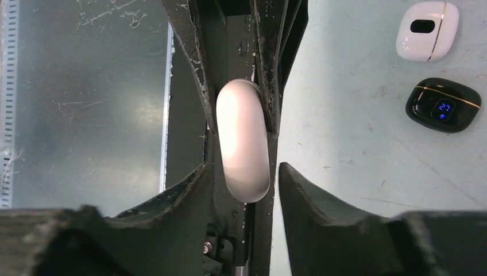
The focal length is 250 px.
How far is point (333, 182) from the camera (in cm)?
27.2
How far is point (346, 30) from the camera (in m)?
0.267
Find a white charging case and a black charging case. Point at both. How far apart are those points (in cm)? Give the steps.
White charging case: at (428, 27), depth ~ 22.1 cm
Black charging case: at (443, 103), depth ~ 21.9 cm
Difference across the image ~ 7.1 cm
Depth difference = 22.1 - 21.9 = 0.2 cm
Distance = sqrt(difference across the image**2 + depth difference**2) = sqrt(7.1**2 + 0.2**2) = 7.1 cm
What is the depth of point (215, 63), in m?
0.129
